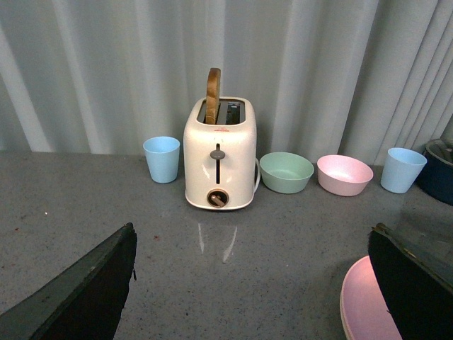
> Teleop check: in the wrist view, should I jog up or down to line up with the pink plate located at (356, 315), and how far?
A) down: 26.7 centimeters
B) up: 26.7 centimeters
A
> Forward distance along the tool axis, fingertips to the toaster located at (219, 149)?
A) 69.4 centimeters
B) 34.0 centimeters
B
> Along the gripper's pointing direction, would the pink plate located at (356, 315) lie beyond a 7 centimeters advance?
A) No
B) Yes
B
